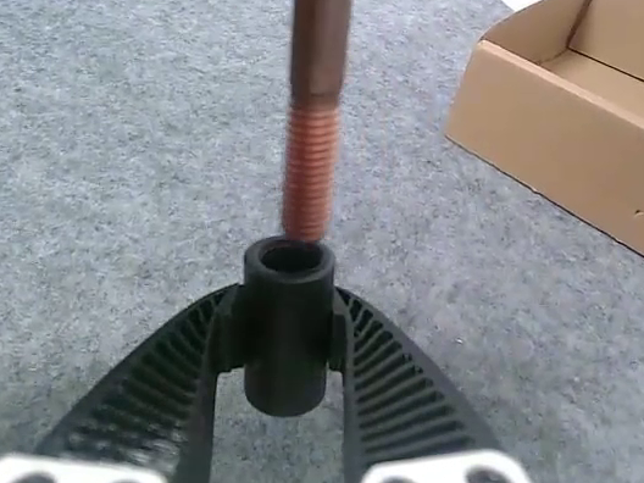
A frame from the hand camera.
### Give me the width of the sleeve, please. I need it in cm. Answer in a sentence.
For the sleeve, the width is 2.3 cm.

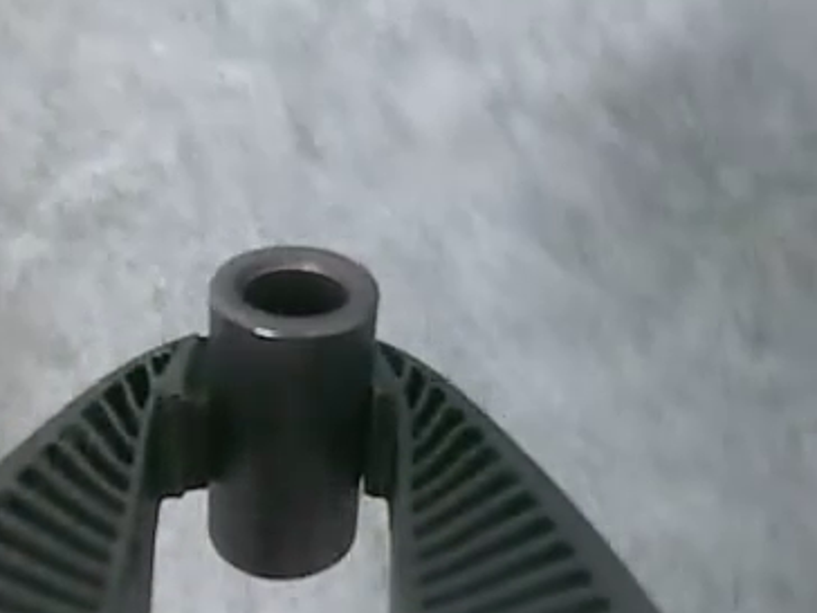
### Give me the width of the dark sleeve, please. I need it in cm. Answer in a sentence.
For the dark sleeve, the width is 1.8 cm.

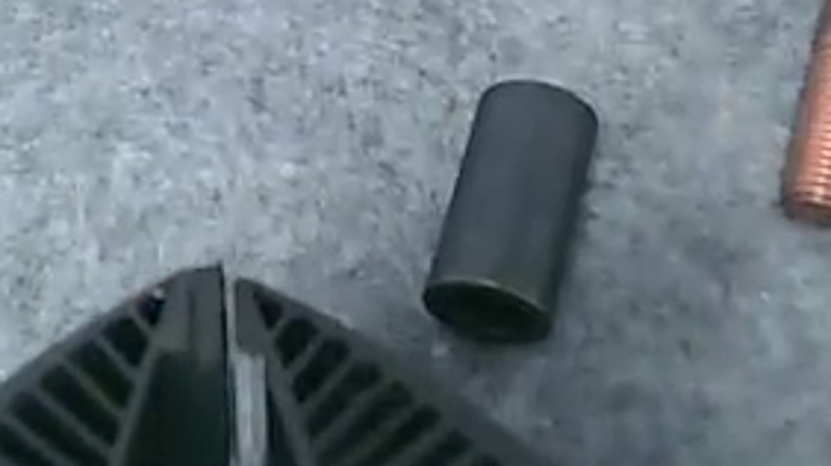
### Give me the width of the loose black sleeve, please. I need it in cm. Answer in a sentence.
For the loose black sleeve, the width is 1.7 cm.

